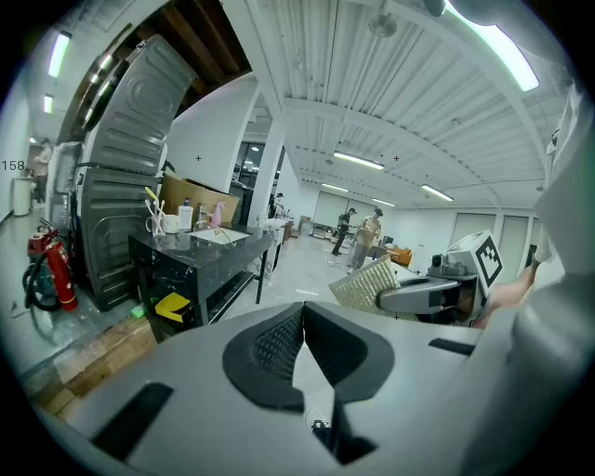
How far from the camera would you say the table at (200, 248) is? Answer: Its depth is about 1.8 feet.
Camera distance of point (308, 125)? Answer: Approximately 8.1 feet.
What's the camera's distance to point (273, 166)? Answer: Point (273, 166) sits about 7.5 feet away.
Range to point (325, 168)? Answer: Maybe 15.4 feet.
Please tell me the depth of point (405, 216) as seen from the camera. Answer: Looks like 16.8 feet.
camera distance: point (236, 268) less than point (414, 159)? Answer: yep
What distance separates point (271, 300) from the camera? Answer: Maybe 5.2 feet.
